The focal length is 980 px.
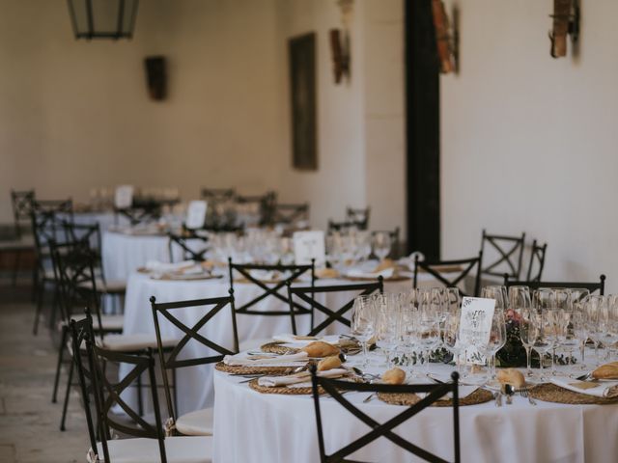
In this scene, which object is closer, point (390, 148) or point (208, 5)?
point (390, 148)

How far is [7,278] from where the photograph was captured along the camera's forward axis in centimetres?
1268

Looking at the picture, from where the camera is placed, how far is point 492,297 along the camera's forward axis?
3.75 meters

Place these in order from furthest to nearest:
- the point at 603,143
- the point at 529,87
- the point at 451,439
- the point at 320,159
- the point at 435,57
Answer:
the point at 320,159 > the point at 435,57 > the point at 529,87 > the point at 603,143 > the point at 451,439

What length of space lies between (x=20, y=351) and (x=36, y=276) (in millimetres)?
2710

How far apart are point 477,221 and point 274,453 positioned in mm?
4883

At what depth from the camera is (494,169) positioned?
7496mm

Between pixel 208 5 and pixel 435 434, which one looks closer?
pixel 435 434

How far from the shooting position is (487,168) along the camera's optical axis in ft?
25.1

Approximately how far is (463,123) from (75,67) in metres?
6.86

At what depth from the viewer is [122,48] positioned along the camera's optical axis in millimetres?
13477

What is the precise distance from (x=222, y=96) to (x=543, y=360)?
10862mm

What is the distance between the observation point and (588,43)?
231 inches

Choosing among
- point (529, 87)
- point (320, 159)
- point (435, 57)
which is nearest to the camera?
point (529, 87)

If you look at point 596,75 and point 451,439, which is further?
point 596,75

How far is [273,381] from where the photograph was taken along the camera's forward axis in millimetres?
3314

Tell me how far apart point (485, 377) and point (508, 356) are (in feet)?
0.96

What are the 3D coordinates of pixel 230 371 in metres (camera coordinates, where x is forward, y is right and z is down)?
(3.53, -0.28, 0.51)

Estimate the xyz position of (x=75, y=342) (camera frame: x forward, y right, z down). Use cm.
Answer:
(348, -83, 40)

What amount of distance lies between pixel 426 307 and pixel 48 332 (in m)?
6.30

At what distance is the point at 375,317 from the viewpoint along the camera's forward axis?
348 cm

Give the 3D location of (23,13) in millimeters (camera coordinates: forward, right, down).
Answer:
(12891, -3747, -2872)

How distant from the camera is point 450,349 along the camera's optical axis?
11.3 ft
